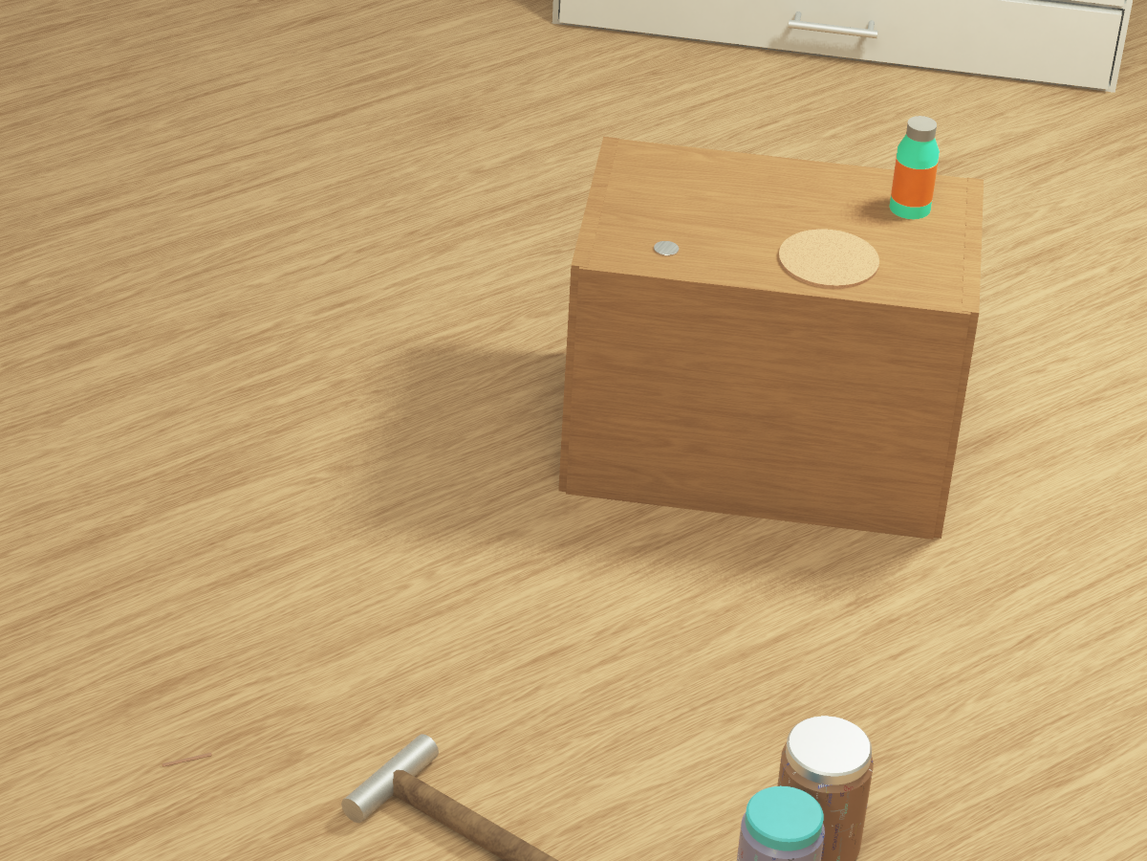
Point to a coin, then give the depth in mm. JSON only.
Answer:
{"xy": [666, 248], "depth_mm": 2760}

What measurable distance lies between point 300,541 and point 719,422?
0.453m

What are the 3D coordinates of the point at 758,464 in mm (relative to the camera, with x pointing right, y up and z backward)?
(194, -36, -2844)

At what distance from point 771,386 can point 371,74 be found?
3.368ft

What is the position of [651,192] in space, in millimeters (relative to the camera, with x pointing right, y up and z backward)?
(82, 250, -2846)

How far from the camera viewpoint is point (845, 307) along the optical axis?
2711 mm

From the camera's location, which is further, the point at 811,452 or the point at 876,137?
the point at 876,137

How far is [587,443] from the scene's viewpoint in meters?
2.859

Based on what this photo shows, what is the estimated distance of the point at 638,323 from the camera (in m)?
2.758

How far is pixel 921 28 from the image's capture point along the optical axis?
3618 millimetres

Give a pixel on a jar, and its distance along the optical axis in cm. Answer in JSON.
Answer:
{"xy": [781, 827], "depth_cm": 235.8}

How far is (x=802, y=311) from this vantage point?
272.1cm

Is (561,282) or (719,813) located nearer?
(719,813)

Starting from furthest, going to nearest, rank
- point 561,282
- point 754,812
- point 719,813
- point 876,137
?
point 876,137 > point 561,282 > point 719,813 > point 754,812

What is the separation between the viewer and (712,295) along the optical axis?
2.724 metres

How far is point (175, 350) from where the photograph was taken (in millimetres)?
3077

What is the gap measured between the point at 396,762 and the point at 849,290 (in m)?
0.659

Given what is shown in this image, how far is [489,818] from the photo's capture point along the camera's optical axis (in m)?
2.518

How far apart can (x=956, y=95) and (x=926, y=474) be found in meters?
0.945
